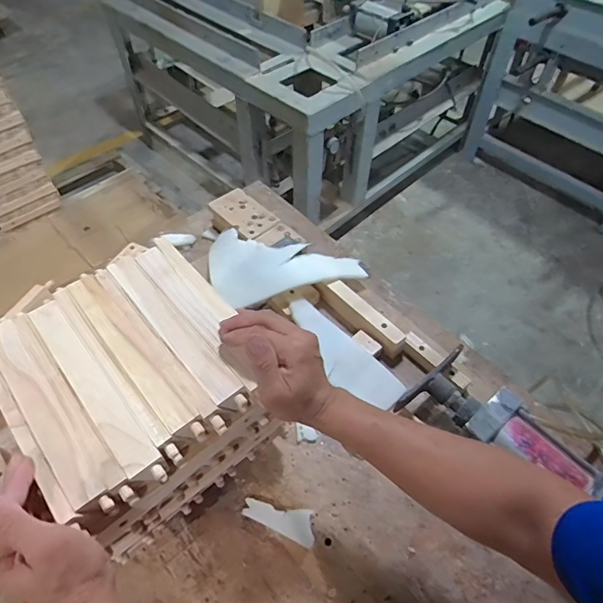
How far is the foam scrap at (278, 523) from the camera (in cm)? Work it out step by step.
Edge pixels: (244, 501), (314, 535)
True span ≈ 10.6 cm
Span in pixels = sqrt((314 - 244)^2 + (535 - 501)^2) = 78 px
Focal length ≈ 450 px
Distance from the camera = focal length * true span / span in pixels = 450 * 10.6 / 78 = 61.2 cm
